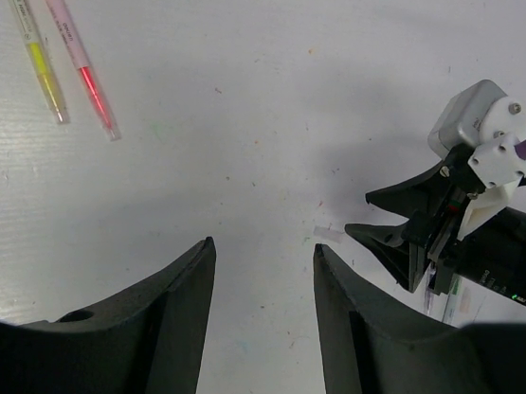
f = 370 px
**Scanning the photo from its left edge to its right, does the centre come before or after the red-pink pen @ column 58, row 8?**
after

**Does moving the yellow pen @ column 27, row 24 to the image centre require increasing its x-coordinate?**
yes

